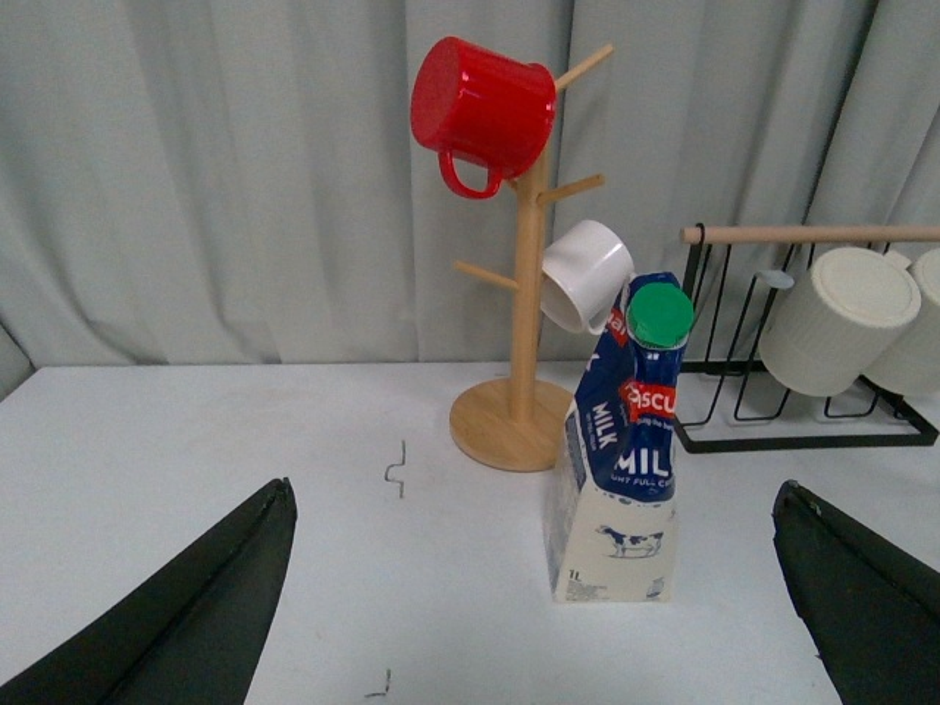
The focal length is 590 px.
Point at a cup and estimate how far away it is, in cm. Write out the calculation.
Pixel: (481, 103)
Edge pixels: (454, 192), (499, 55)
Apparent size = √((499 - 454)² + (192 - 55)²) = 144 px
Actual size ≈ 8.2 cm
Depth = focal length × actual size / apparent size = 590 × 8.2 / 144 = 33.6 cm
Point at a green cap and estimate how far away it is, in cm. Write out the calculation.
Pixel: (661, 312)
Edge pixels: (629, 315), (692, 315)
Apparent size = 692 - 629 = 63 px
Actual size ≈ 2.9 cm
Depth = focal length × actual size / apparent size = 590 × 2.9 / 63 = 27.2 cm
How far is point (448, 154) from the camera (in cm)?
35.5
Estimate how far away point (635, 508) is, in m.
0.301
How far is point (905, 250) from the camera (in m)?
0.503
